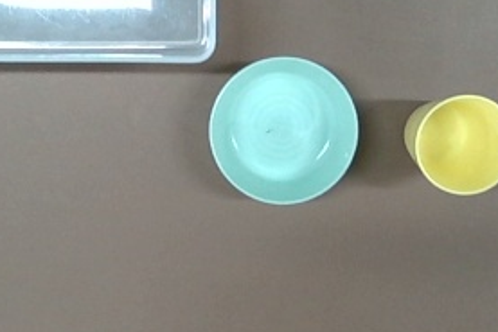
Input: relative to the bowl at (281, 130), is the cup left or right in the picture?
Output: Right
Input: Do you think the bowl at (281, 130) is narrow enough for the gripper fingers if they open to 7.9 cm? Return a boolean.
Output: False
